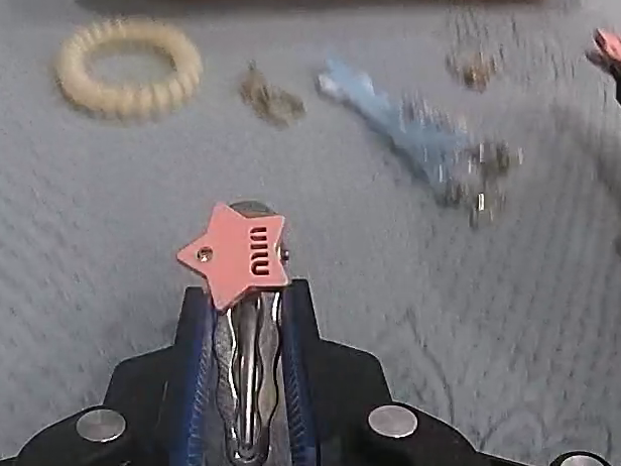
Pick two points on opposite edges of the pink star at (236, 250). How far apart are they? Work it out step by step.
True span: about 2.0 cm
Endpoints: (190, 268), (281, 233)
Span in pixels = sqrt((281 - 190)^2 + (268 - 233)^2) = 97 px
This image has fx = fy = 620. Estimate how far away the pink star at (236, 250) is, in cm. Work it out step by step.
Distance from the camera = focal length * true span / span in pixels = 620 * 2.0 / 97 = 12.8 cm
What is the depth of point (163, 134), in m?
0.207
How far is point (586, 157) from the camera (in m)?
0.217
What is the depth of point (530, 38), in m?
0.284
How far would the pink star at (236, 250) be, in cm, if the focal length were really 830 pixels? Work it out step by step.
Distance from the camera = focal length * true span / span in pixels = 830 * 2.0 / 97 = 17.1 cm
